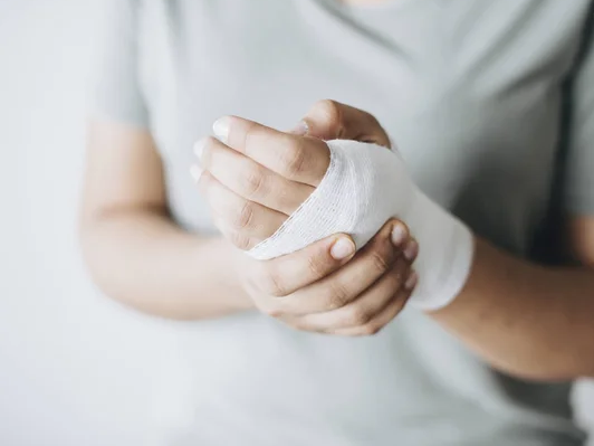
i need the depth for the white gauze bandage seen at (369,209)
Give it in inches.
20.5
